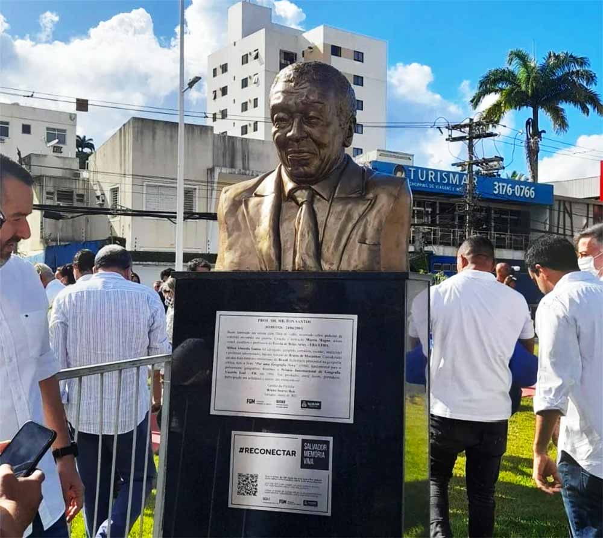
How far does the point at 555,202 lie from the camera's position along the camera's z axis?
29406mm

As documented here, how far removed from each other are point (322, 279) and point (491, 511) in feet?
6.81

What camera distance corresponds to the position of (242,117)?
43125 millimetres

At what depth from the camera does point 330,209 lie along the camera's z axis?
264cm

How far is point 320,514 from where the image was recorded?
238 cm

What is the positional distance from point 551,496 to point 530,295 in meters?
22.4

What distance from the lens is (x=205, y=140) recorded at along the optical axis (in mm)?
20406

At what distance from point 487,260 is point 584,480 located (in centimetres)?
138

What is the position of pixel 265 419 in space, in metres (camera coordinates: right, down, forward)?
(-0.14, 0.59, 2.46)

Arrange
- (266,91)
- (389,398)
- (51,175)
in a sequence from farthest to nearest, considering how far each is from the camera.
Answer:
(266,91) > (51,175) > (389,398)

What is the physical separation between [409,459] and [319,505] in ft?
1.26

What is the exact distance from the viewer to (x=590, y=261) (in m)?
3.65

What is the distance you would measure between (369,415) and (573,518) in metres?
1.23

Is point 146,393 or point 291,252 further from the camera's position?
point 146,393

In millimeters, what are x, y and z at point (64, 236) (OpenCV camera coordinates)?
(-8584, -1192, 22625)

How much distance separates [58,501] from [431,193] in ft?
79.5

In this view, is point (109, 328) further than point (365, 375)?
Yes

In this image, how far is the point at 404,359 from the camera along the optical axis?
7.64 feet

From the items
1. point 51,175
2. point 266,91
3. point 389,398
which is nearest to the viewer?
point 389,398

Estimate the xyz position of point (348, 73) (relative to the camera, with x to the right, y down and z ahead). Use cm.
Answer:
(318, -1310, 4191)

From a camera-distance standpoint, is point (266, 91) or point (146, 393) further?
point (266, 91)

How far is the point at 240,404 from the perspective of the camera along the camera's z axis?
8.16 ft

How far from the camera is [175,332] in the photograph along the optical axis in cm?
258
